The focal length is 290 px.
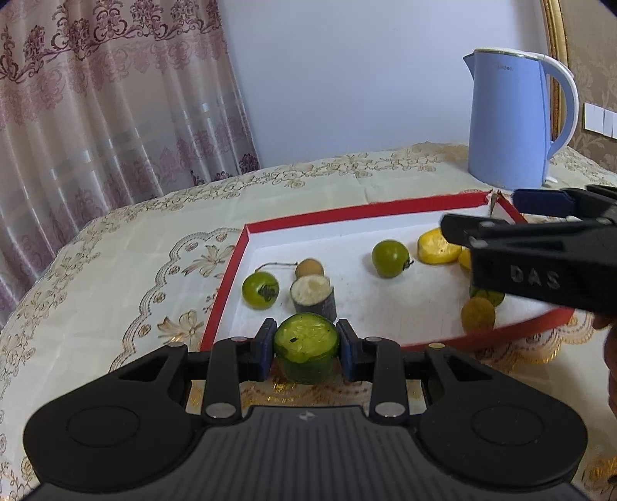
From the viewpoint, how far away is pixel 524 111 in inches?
11.82

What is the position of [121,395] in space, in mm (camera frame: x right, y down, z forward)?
(-48, 37, 58)

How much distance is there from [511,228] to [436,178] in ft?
1.22

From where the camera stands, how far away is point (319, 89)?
1.02 metres

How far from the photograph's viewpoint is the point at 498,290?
0.311 ft

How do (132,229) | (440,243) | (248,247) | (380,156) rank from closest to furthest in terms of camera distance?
1. (440,243)
2. (248,247)
3. (132,229)
4. (380,156)

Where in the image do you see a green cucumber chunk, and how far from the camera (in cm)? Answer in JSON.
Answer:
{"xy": [305, 347], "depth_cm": 12.0}

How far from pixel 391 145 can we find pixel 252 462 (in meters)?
1.20

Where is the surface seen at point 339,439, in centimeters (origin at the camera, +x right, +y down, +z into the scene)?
(0.7, 3.9, 5.2)

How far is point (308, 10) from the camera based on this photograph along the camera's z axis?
0.81 metres

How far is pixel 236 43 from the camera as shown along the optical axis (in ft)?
3.20

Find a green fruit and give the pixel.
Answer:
(488, 297)

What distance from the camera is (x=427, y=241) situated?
267 mm

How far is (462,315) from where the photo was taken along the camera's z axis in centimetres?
19.7

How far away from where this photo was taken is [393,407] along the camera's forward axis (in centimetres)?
6.0

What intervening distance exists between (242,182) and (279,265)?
30.3cm

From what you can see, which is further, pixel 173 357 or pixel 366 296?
pixel 366 296

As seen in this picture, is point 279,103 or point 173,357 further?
point 279,103

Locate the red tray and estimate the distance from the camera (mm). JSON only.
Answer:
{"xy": [224, 293], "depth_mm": 255}

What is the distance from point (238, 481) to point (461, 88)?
119.9cm
